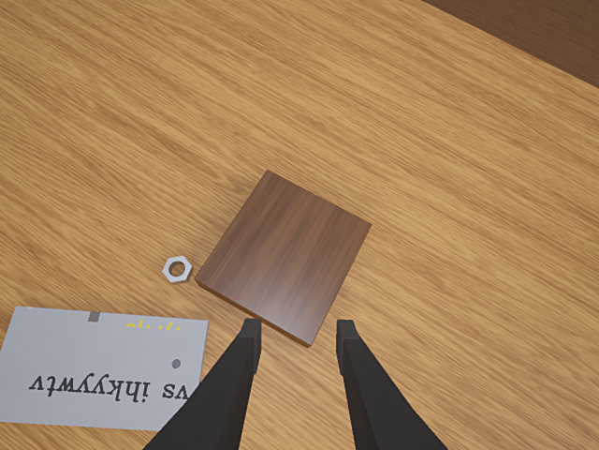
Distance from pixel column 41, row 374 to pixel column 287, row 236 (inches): 8 inches
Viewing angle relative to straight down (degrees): 22 degrees
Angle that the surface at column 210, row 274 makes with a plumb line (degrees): 90 degrees
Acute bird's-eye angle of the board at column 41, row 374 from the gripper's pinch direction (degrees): 3 degrees
